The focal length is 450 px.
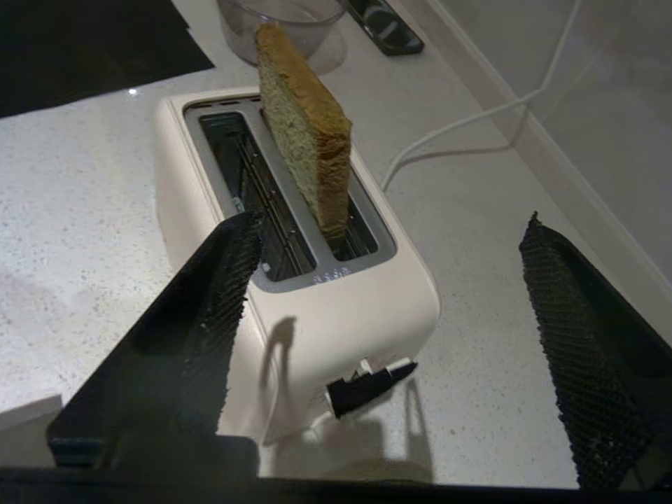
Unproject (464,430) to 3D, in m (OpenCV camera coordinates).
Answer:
(0.116, 0.161, 0.401)

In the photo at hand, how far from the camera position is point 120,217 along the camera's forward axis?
1.401 ft

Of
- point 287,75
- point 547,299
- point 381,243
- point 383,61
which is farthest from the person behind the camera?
point 383,61

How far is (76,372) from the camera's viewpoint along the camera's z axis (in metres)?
0.35

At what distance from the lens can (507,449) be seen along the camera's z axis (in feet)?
1.31

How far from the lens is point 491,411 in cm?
41.6

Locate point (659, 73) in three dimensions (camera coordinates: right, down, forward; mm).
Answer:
(345, -191, 471)

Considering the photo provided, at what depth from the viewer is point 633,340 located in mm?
84

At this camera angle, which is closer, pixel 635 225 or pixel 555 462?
pixel 555 462

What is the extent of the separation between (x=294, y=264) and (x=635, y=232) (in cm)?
46.5

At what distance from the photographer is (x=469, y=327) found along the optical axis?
459 millimetres

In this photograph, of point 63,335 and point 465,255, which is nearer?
point 63,335

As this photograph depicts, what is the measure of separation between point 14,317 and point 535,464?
0.45 meters

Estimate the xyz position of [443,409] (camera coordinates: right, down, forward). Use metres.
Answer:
(0.098, 0.143, 0.407)

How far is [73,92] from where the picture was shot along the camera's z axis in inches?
19.25

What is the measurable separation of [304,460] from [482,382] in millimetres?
185

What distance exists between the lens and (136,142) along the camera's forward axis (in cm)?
47.6

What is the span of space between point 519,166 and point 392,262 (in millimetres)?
427

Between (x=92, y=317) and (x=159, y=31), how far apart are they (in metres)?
0.38

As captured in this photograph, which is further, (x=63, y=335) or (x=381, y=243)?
(x=63, y=335)

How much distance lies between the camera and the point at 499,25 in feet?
2.11

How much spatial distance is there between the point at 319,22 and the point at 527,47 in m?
0.29

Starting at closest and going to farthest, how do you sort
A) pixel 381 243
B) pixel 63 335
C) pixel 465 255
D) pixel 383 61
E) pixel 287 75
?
pixel 287 75
pixel 381 243
pixel 63 335
pixel 465 255
pixel 383 61
